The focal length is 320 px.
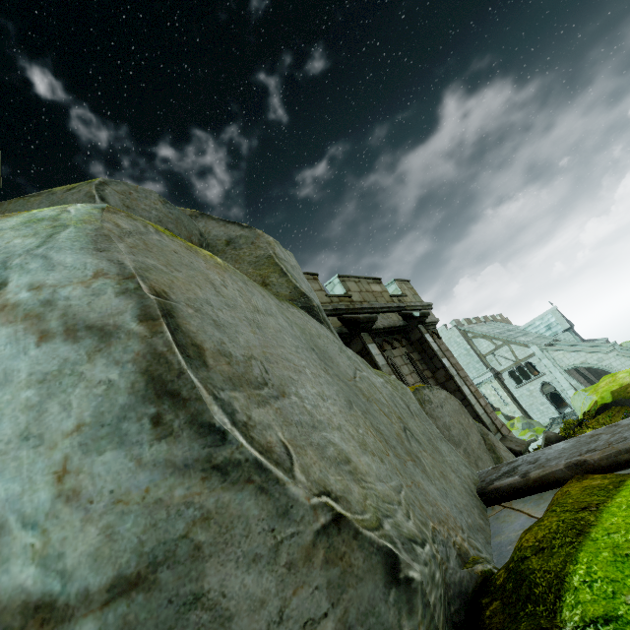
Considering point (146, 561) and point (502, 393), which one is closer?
point (146, 561)

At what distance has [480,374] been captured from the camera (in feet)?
118

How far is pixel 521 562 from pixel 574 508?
37cm

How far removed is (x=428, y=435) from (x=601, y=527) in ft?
5.90

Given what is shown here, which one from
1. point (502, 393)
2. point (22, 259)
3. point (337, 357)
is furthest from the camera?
point (502, 393)

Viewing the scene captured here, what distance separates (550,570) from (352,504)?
0.88m

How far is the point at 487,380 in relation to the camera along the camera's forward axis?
118 feet

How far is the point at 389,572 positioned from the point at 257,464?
0.59 m

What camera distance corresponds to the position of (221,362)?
49.1 inches

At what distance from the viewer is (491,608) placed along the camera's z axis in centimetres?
138

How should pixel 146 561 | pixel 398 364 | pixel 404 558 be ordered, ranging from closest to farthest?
pixel 146 561 < pixel 404 558 < pixel 398 364

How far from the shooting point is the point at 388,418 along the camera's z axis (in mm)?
2549

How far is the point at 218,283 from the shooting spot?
1803 millimetres

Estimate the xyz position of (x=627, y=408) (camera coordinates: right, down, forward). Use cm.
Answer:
(1423, 424, 1434)

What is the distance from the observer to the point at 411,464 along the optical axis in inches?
84.0

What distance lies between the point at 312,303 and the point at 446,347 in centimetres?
947

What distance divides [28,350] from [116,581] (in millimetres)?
733

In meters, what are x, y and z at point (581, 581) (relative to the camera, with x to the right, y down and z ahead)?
(0.98, 0.98, 1.16)

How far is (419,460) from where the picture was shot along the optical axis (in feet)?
7.79

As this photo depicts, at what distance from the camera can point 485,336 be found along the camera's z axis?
36688 mm

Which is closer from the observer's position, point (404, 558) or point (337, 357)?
point (404, 558)

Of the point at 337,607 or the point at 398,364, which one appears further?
the point at 398,364

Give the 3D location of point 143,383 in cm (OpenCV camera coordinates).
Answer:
(-56, 22, 103)
